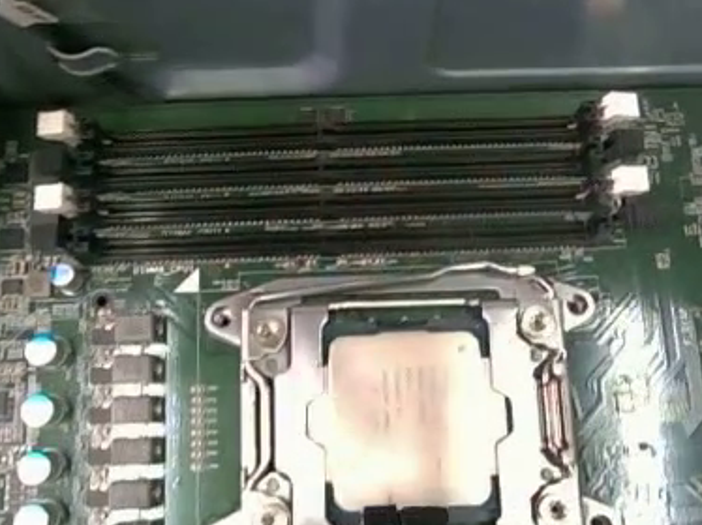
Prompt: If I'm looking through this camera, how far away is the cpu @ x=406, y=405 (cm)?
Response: About 18.4 cm

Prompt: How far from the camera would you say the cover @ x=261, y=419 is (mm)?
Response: About 187 mm

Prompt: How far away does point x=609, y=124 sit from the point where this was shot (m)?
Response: About 0.195 m

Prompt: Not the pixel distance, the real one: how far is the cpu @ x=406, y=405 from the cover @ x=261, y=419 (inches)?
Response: About 1.4 in

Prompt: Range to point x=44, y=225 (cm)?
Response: About 18.3 cm

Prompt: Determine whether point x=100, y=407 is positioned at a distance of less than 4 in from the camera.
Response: No

